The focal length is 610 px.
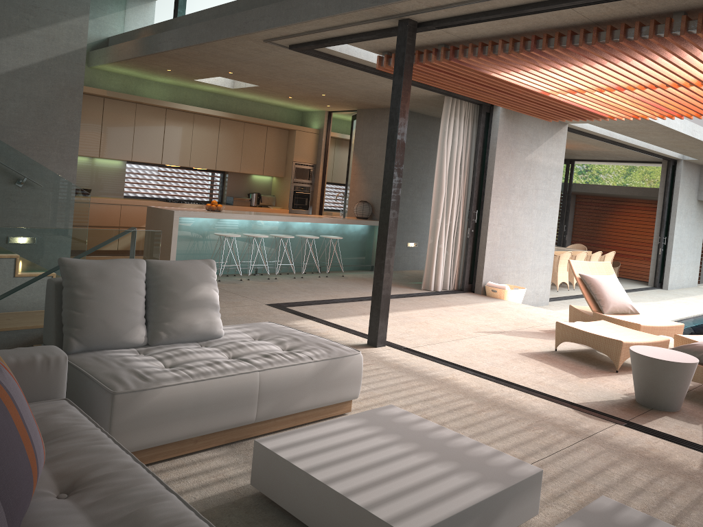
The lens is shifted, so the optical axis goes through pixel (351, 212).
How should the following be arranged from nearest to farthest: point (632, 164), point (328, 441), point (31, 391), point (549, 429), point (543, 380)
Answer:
1. point (31, 391)
2. point (328, 441)
3. point (549, 429)
4. point (543, 380)
5. point (632, 164)

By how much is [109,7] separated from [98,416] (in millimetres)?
8716

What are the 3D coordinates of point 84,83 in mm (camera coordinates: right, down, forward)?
(-4249, -2060, 9666)

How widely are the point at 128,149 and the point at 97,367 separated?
7.50 meters

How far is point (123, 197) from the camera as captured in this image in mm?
10392

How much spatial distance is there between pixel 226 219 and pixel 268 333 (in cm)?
499

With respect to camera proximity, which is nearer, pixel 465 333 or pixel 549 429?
pixel 549 429

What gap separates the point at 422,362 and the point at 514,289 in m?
5.37

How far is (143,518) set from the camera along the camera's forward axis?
1703 mm

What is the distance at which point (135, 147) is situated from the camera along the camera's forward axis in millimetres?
9930

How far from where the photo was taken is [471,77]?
6.80 metres

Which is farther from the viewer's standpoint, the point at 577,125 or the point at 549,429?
the point at 577,125

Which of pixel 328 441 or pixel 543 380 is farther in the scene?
pixel 543 380

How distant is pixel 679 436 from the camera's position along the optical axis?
157 inches

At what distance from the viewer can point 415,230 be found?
11.5m

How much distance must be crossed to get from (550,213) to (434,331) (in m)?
5.11

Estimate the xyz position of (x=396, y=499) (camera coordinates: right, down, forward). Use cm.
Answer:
(17, 107, 227)

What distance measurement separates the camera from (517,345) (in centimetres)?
617

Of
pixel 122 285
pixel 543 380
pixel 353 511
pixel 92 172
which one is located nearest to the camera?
pixel 353 511

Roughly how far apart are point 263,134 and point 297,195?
1.38 meters

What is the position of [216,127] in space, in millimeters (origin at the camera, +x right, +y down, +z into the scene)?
(-2431, -1526, 10934)

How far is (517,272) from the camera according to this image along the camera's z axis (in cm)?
1009

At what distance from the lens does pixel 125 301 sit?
335 centimetres
